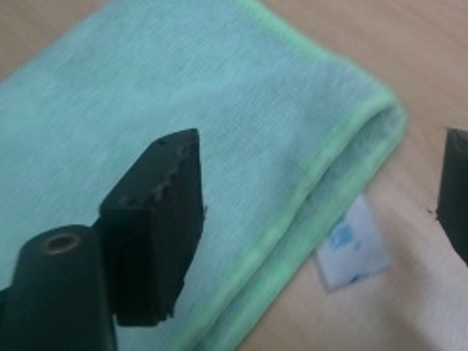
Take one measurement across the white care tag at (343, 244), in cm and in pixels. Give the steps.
Real size ≈ 2.0 cm
Edge pixels: (318, 255), (376, 231)
Size in pixels = √((376 - 318)² + (255 - 231)²) = 63 px
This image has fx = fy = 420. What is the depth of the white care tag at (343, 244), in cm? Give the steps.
Depth = focal length × real size / size in pixels = 420 × 2.0 / 63 = 13.3 cm
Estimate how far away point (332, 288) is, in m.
0.12
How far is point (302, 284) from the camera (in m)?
0.12
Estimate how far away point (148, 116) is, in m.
0.15
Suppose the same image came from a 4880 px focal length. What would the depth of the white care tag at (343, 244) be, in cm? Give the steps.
Depth = focal length × real size / size in pixels = 4880 × 2.0 / 63 = 154.9 cm
